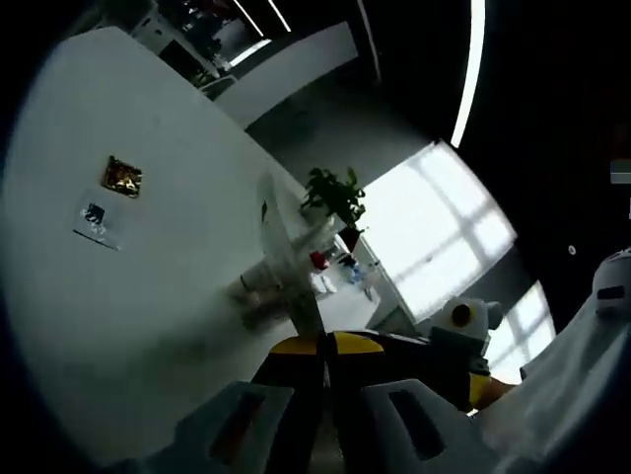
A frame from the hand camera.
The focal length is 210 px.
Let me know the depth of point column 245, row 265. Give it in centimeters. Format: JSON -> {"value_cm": 35.0}
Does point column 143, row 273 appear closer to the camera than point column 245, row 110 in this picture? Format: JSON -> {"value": true}
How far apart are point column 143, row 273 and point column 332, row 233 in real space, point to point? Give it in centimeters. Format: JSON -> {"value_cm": 23.4}
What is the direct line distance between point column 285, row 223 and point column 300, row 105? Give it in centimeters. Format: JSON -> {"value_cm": 326.0}
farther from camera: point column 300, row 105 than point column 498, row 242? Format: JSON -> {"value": true}
